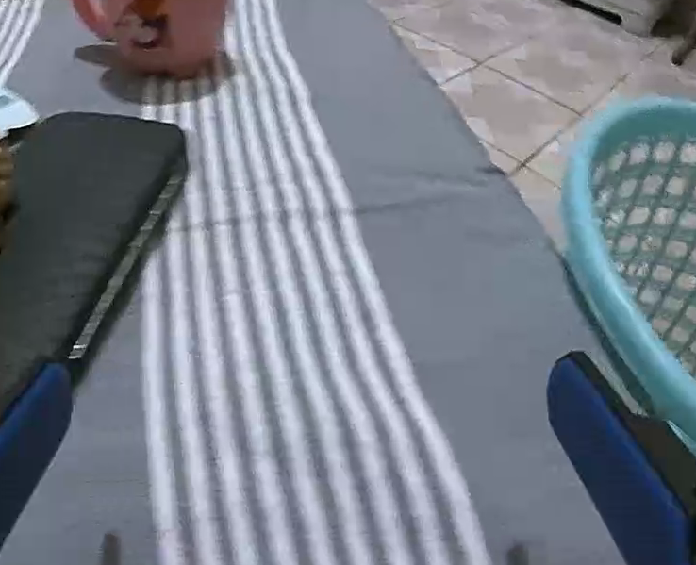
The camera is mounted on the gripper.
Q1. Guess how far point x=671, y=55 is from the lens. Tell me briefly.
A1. The estimated depth of point x=671, y=55 from the camera is 161.1 centimeters.

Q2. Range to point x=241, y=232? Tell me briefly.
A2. Looking through the camera, point x=241, y=232 is about 22.4 centimeters away.

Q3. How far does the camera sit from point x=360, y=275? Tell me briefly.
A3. Along the camera's viewing axis, point x=360, y=275 is 21.4 centimeters out.

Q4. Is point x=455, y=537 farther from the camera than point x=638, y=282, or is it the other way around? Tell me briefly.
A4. Depth comparison of point x=455, y=537 and point x=638, y=282: the farther is point x=638, y=282.

